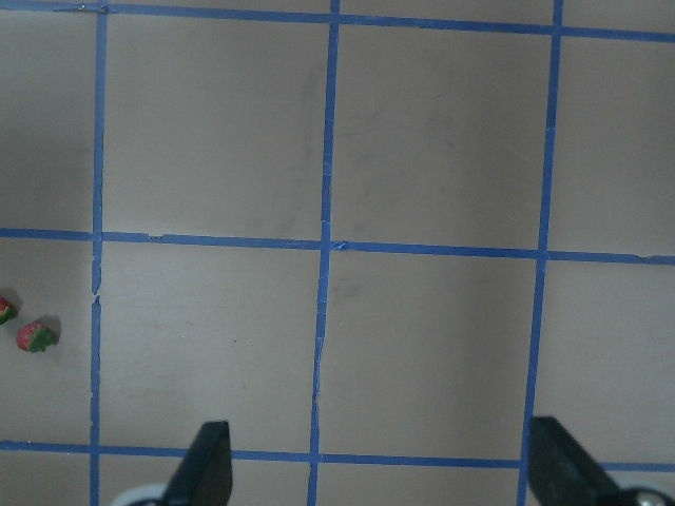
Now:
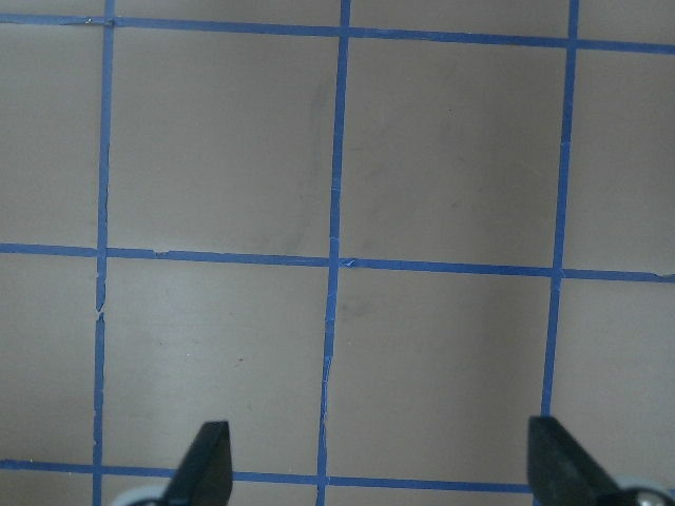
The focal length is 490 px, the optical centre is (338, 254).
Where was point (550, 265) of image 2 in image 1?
[535, 247]
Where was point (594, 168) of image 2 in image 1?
[578, 152]
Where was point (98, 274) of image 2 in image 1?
[94, 258]
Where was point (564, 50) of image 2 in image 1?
[549, 37]
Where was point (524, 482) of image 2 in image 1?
[511, 458]
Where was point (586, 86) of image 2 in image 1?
[571, 73]
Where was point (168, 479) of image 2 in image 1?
[164, 458]
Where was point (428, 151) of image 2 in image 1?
[417, 136]
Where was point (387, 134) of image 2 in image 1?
[377, 119]
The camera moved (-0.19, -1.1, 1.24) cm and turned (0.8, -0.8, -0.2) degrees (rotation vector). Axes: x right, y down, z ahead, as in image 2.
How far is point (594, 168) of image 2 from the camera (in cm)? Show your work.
In image 1: (578, 152)
Lens distortion: small
Corrected for the turn = (578, 152) rotated by (-0.8, 0.8, 0.2) degrees = (586, 159)
Parallax in y = 159 - 168 = -9 px, too small to triangulate
Estimated depth ≈ 51.2 cm
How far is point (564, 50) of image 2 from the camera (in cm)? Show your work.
In image 1: (549, 37)
Lens distortion: small
Corrected for the turn = (549, 37) rotated by (-0.8, 0.8, 0.2) degrees = (557, 45)
Parallax in x = 557 - 564 = -7 px, too small to triangulate
Estimated depth ≈ 50.5 cm
